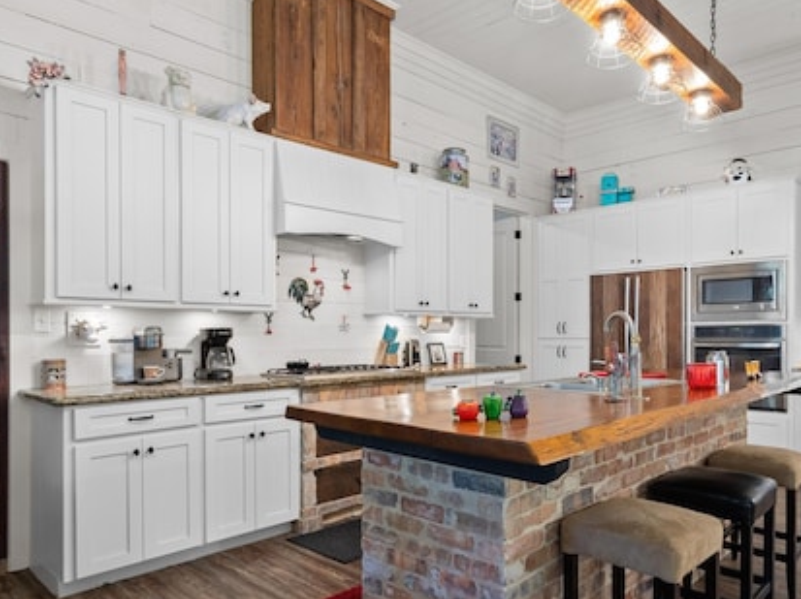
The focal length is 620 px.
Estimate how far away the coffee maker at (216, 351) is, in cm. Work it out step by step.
Endpoints: (216, 327), (216, 381)
True size ≈ 33.8 cm
Size in the image = 381 − 327 = 54 px
Depth = focal length × true size / size in the image = 620 × 33.8 / 54 = 388.1 cm
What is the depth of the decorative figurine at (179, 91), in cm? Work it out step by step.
Endpoints: (178, 67), (178, 110)
True size ≈ 25.6 cm
Size in the image = 110 − 67 = 43 px
Depth = focal length × true size / size in the image = 620 × 25.6 / 43 = 369.1 cm
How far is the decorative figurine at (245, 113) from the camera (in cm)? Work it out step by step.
Endpoints: (223, 122), (270, 103)
True size ≈ 32.4 cm
Size in the image = √((270 − 223)² + (122 − 103)²) = 51 px
Depth = focal length × true size / size in the image = 620 × 32.4 / 51 = 393.9 cm
